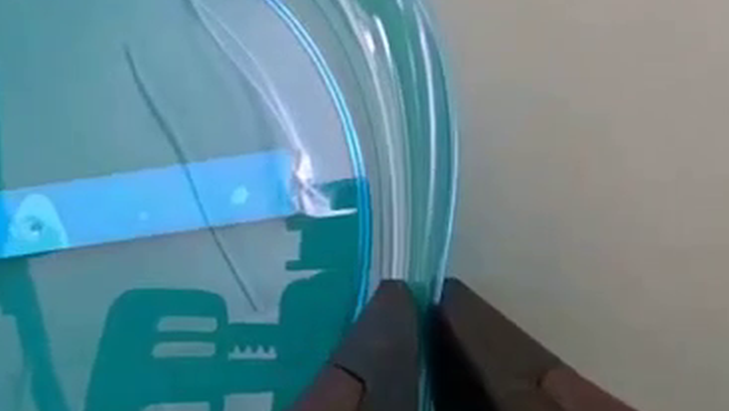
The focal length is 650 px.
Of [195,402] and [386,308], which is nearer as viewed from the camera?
[386,308]

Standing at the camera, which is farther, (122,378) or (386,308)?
(122,378)

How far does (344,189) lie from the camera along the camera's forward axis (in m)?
0.122

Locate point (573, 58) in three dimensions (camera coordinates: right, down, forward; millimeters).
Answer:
(39, -27, 121)

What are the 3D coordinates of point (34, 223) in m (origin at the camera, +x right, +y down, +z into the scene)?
(-0.064, 0.003, 0.124)

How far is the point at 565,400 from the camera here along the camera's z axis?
6.7cm

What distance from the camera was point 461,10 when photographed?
0.404 ft

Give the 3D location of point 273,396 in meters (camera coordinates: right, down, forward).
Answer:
(-0.017, 0.035, 0.119)

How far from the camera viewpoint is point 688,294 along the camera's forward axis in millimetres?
116

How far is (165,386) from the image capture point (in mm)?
121

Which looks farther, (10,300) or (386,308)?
(10,300)

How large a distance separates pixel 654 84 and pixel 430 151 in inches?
1.68

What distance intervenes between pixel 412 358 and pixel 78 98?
86mm

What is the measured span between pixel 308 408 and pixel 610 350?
0.072m

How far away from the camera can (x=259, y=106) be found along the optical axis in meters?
0.123

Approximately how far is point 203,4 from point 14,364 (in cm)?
7.8

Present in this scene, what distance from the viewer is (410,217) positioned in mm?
121

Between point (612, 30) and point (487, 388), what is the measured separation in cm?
8.0

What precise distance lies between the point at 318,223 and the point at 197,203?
0.024 metres

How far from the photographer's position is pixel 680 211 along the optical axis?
0.118 m

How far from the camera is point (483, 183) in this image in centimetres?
12.0
